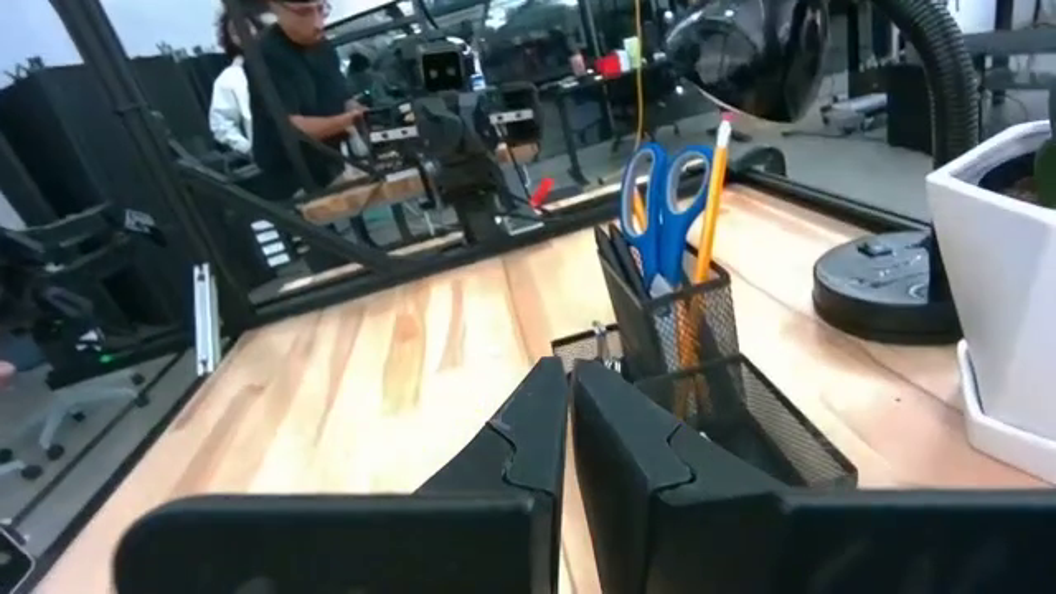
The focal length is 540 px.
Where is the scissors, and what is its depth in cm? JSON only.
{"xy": [657, 240], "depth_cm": 34.9}
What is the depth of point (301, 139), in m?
1.788
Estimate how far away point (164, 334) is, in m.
0.785
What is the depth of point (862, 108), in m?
3.665
